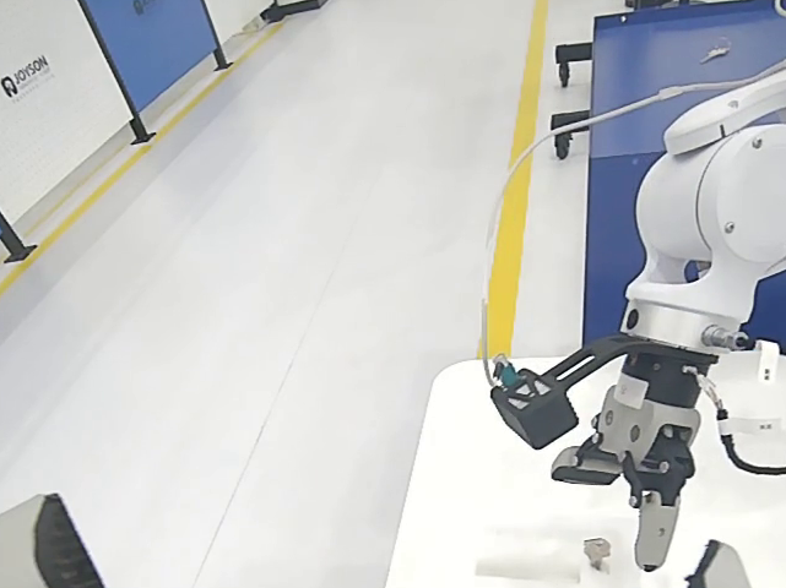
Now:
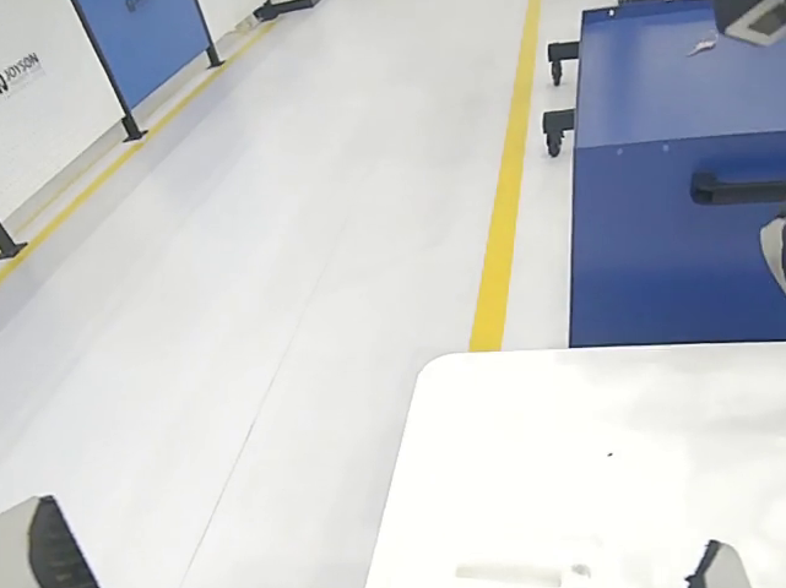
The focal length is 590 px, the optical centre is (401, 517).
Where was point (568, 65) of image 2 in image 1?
[577, 67]
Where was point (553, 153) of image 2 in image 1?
[561, 156]
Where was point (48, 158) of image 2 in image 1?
[57, 161]
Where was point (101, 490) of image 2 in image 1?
[112, 492]
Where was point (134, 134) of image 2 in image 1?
[142, 136]
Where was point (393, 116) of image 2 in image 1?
[400, 119]
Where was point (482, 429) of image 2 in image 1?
[496, 434]
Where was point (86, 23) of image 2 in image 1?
[95, 26]
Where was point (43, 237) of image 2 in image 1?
[52, 239]
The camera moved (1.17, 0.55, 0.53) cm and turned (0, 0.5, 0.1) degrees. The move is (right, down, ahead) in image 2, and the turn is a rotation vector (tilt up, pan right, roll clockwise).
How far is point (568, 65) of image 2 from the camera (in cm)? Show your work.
In image 1: (577, 67)
Lens distortion: too large to triangulate
Estimated depth ~ 301.7 cm
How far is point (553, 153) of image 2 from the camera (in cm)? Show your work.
In image 1: (561, 156)
Lens distortion: too large to triangulate
Estimated depth ~ 239.6 cm
